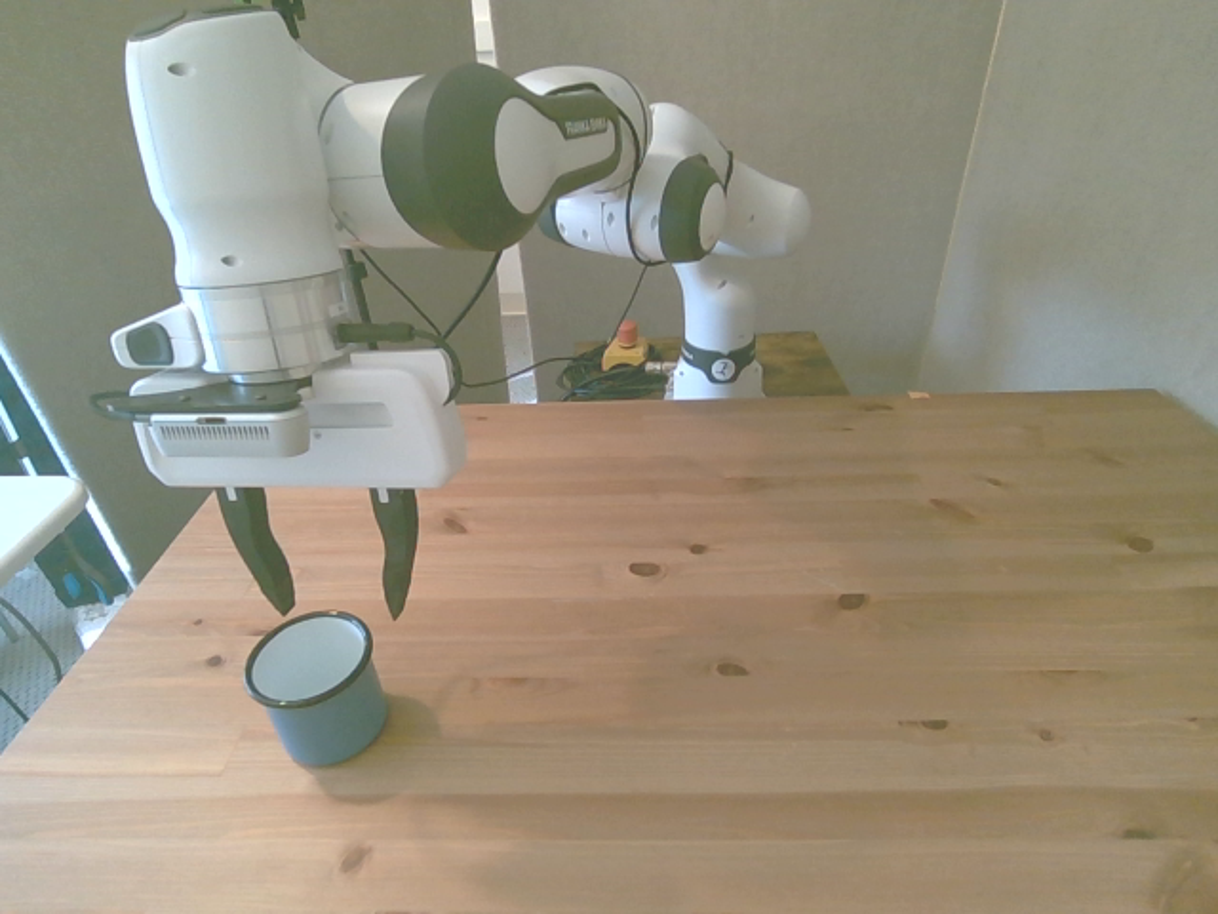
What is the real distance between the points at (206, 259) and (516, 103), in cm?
18.0
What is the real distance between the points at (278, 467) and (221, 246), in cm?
13.1
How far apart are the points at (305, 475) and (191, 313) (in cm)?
10.7
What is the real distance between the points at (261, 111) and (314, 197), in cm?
4.7
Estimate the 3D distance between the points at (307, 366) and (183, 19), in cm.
16.9
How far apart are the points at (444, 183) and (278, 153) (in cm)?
8.1
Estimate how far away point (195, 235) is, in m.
0.370
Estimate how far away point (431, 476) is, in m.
0.423
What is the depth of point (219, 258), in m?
0.371
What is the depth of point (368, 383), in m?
0.408
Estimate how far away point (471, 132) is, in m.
0.380
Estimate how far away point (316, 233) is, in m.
0.398
